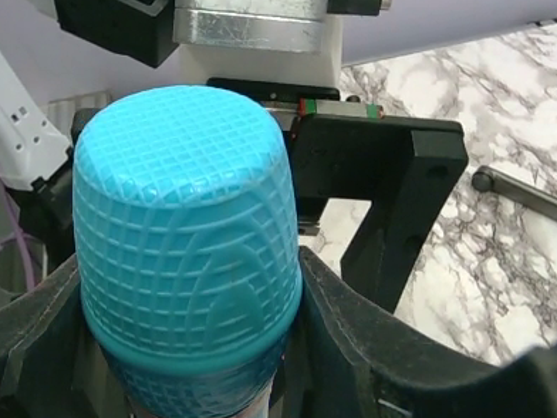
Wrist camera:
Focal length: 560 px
Tell me the distance from the viewpoint to pixel (x=462, y=87). (Unit: cm) A rough figure will do. 79cm.
How far is pixel (x=301, y=142) from me, looking through this camera in cm? A rough figure will do. 21cm.
Q: distance between pixel (x=277, y=295) and pixel (x=301, y=142) in cm? A rough figure will do. 11cm.
Need depth of pixel (x=87, y=185) from the camera. (Unit: cm) A rough figure will do. 9cm.
